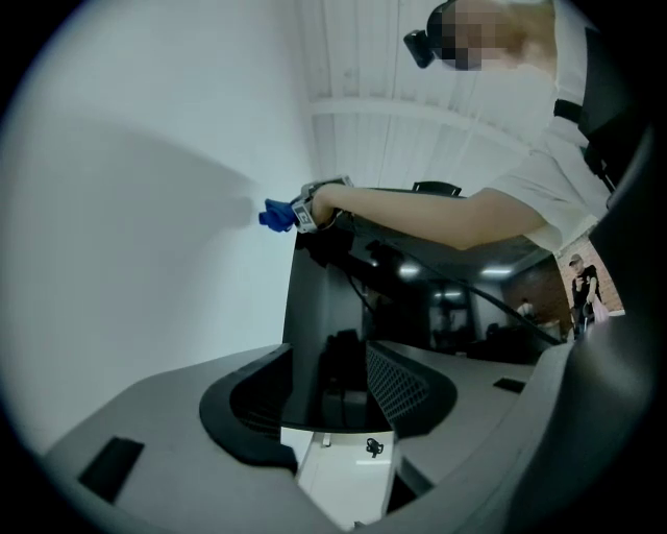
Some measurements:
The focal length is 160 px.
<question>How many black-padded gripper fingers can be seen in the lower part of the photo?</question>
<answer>There are two black-padded gripper fingers.</answer>
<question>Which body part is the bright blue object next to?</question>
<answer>The bright blue object is next to the hand at the end of the outstretched arm.</answer>
<question>Which is farther out, point x=294, y=122 or point x=419, y=267? Answer in JSON.</question>
<answer>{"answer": "point x=294, y=122"}</answer>
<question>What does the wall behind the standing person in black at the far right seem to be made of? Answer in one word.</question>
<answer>Brick</answer>
<question>How far does the camera sit from the TV at pixel x=344, y=304, in millimeters? Answer in JSON.</question>
<answer>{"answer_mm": 367}</answer>
<question>Check which of point x=205, y=290 and point x=380, y=137 is farther from the camera. Answer in JSON.</question>
<answer>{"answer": "point x=380, y=137"}</answer>
